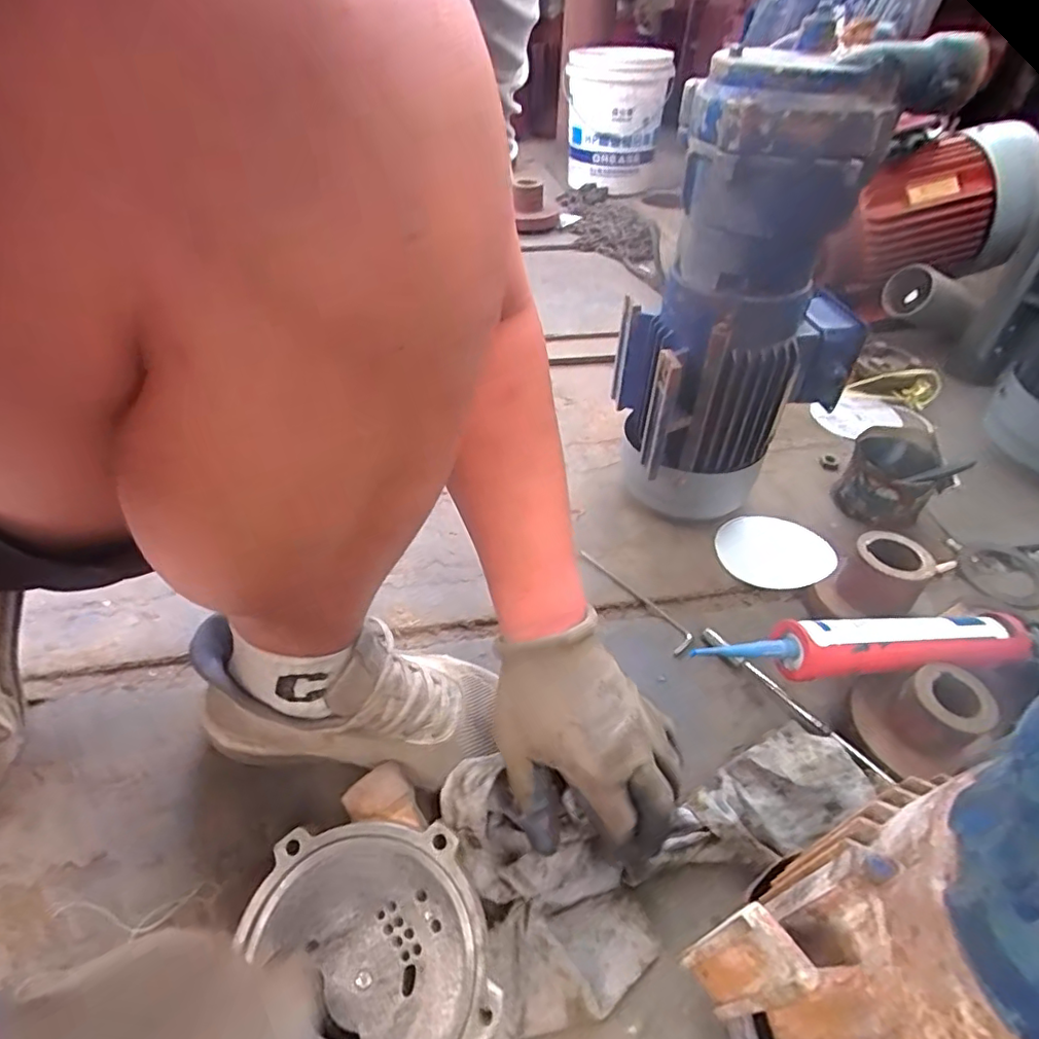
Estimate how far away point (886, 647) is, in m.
0.51
